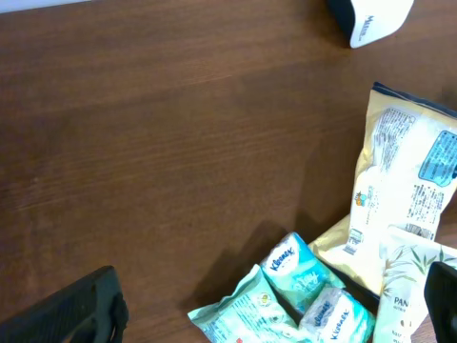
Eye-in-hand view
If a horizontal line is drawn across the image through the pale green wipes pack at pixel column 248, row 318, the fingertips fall above it.
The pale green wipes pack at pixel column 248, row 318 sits 22.0 cm from the gripper's fingertips.
